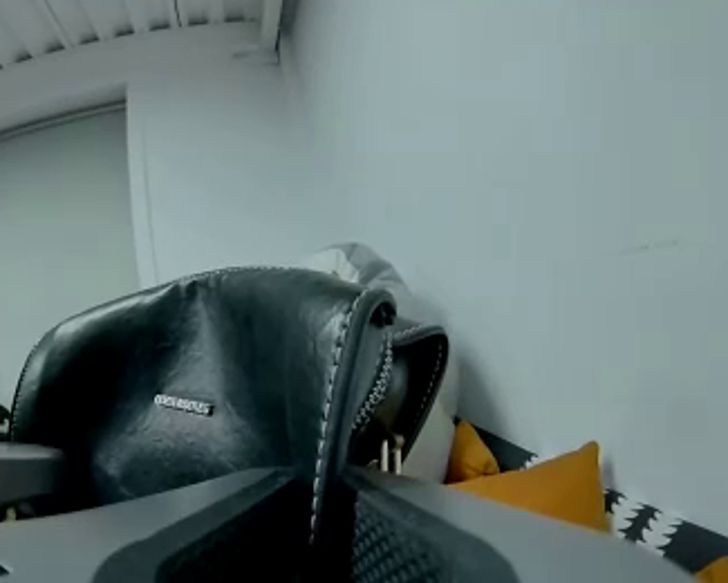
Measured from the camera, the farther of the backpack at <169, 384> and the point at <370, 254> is the point at <370, 254>.
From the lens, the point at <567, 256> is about 51.6 centimeters away.
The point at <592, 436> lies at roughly 49.2 centimeters from the camera.
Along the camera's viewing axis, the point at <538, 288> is 58.1 centimeters out.
